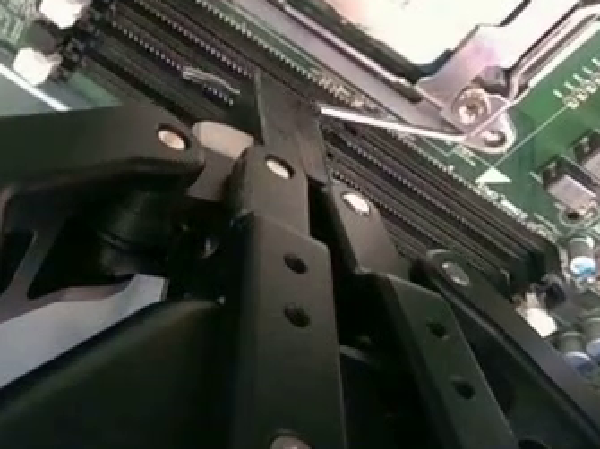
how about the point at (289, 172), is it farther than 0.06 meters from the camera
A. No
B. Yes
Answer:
B. Yes
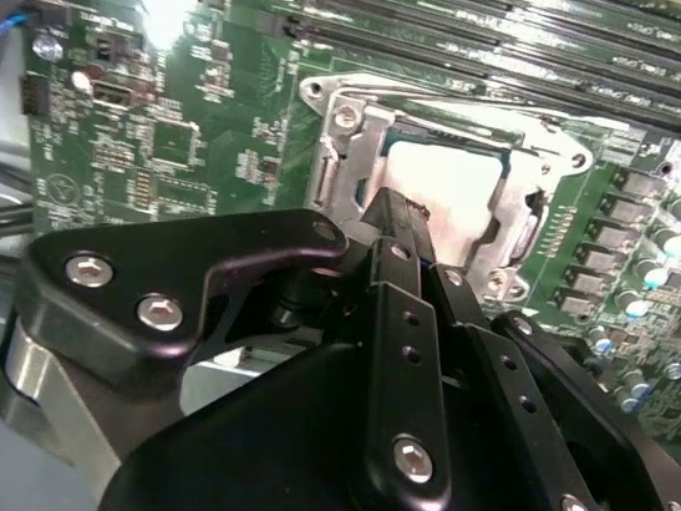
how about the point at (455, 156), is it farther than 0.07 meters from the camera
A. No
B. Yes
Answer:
B. Yes
